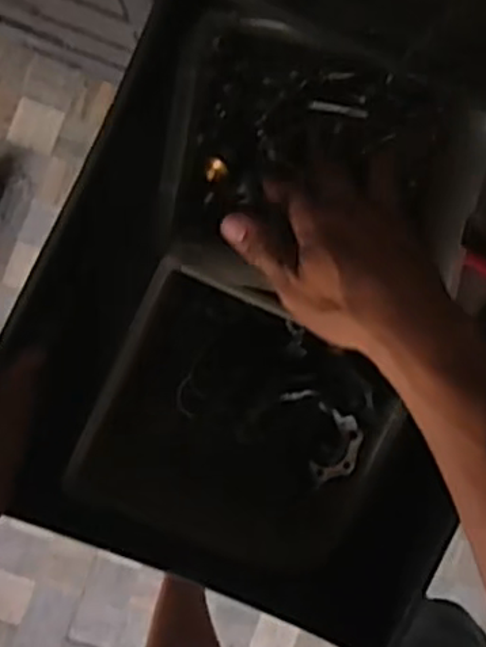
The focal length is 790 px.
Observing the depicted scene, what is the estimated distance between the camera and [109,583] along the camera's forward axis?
1218mm

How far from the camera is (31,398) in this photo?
1.630ft

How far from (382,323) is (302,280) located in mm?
55

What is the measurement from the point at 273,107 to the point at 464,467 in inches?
11.30

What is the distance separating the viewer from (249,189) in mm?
550

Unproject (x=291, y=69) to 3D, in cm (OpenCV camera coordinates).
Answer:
(3.4, -17.9, 54.4)

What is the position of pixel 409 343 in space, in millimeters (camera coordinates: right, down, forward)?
(87, 10, 408)

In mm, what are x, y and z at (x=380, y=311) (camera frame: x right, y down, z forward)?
(73, -7, 415)

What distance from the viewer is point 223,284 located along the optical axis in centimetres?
50.3

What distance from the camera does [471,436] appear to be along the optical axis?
0.39 meters

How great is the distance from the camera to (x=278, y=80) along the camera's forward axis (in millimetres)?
548

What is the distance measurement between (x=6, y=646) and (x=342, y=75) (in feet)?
3.37

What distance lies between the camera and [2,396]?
1.594ft

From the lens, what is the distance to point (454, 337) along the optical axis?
405 millimetres

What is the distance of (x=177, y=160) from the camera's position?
511 mm
